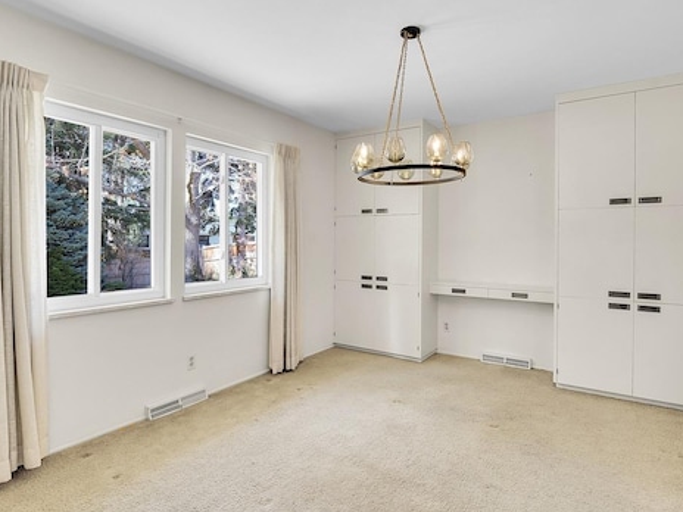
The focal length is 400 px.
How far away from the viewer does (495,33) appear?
99.6 inches

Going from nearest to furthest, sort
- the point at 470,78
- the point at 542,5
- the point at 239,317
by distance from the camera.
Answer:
the point at 542,5, the point at 470,78, the point at 239,317

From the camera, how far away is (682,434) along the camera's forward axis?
8.89 feet

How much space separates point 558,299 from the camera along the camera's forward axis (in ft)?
12.0

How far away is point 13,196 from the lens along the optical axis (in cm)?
259

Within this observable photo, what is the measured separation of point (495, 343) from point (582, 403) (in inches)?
49.8

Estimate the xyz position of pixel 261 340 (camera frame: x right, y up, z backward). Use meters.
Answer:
(-0.81, -0.88, -4.36)

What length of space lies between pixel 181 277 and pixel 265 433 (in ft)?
4.92

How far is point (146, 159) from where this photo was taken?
348 centimetres

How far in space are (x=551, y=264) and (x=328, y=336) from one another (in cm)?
281

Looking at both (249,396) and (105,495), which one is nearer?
(105,495)

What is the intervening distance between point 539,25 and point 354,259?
3.30 meters

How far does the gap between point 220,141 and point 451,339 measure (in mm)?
3393

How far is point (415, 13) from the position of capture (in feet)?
7.77

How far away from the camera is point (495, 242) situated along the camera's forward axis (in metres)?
4.48

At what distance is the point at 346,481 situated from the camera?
241cm

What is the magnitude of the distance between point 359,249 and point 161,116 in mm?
2590

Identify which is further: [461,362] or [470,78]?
[461,362]

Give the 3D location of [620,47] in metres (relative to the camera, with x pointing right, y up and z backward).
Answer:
(2.02, 1.50, -2.64)

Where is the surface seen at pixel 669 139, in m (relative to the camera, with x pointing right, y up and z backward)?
(2.76, 0.98, -3.06)

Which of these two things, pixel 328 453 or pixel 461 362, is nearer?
pixel 328 453

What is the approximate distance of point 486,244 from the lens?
455 cm

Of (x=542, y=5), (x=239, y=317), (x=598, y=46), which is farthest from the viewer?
(x=239, y=317)
